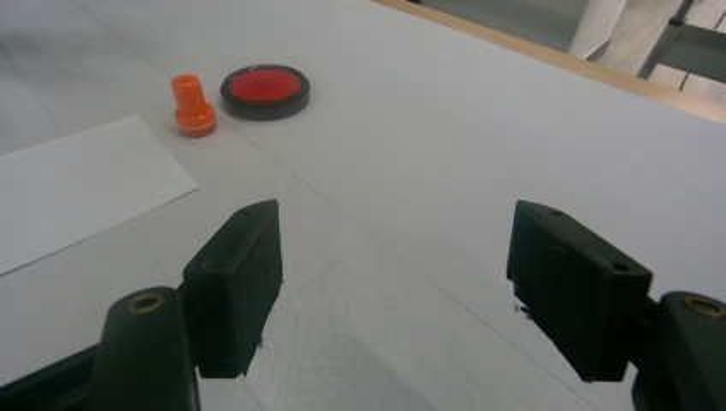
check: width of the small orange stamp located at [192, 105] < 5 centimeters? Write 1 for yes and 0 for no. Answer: 1
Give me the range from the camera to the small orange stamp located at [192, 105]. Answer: 0.247 meters
